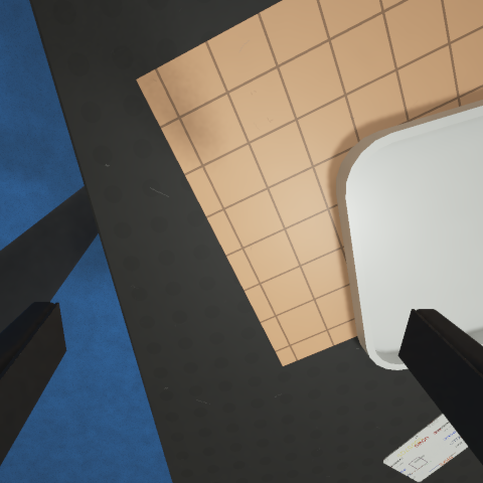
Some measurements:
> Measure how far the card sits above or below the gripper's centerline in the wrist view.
About 22.6cm down.
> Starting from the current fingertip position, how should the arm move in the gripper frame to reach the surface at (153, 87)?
Travel 3.6cm to the left, 7.1cm up and 11.6cm forward.
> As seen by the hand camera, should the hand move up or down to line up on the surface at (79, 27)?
Go up.
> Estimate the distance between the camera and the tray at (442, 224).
Its depth is about 21.7cm.
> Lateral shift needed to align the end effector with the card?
Approximately 18.9cm to the right.
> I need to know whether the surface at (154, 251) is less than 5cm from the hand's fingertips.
No.
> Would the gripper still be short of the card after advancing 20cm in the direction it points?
No.
